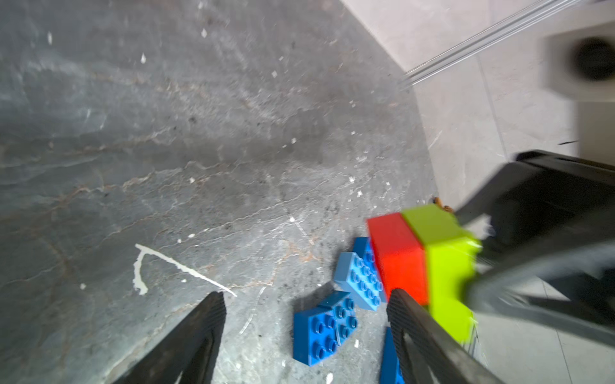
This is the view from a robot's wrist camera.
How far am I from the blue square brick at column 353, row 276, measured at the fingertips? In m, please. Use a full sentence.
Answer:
The separation between the fingertips and the blue square brick at column 353, row 276 measures 0.142m.
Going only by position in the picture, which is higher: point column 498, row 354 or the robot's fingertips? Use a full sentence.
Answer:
The robot's fingertips are higher in the picture.
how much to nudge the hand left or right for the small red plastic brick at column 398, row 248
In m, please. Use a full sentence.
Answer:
Seen from the wrist camera, the small red plastic brick at column 398, row 248 is offset from the fingertips by 0.041m right.
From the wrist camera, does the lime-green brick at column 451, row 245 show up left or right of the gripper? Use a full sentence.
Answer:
For alignment with the lime-green brick at column 451, row 245, the direction of travel is right.
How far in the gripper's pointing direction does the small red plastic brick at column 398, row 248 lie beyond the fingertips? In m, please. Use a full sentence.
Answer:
Moving straight along its axis, the tool tip reaches the level of the small red plastic brick at column 398, row 248 after 0.012m.
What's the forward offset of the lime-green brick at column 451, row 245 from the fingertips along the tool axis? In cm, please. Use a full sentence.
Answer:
Along the tool axis, the lime-green brick at column 451, row 245 sits beyond the tool tip by 0.9cm.
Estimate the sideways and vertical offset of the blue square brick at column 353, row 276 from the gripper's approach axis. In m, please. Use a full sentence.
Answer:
To line the gripper up with the blue square brick at column 353, row 276 in its own frame, it should move 0.049m right and 0.093m down.
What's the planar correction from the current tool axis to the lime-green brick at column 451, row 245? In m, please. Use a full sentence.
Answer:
The sideways and vertical offset from the gripper's axis to the lime-green brick at column 451, row 245 is 0.063m right and 0.024m up.
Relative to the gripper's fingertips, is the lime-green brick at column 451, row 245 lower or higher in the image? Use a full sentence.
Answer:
The lime-green brick at column 451, row 245 is higher in the image.
